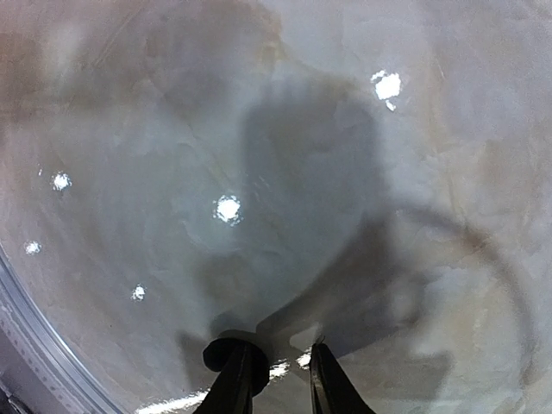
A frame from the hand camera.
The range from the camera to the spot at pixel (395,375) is 9.0 cm.
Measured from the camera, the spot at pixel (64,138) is 9.8 cm away.
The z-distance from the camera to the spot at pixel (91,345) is 13.3 cm.
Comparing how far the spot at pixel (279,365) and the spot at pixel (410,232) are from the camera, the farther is the spot at pixel (279,365).
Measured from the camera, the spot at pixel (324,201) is 8.0 cm away.
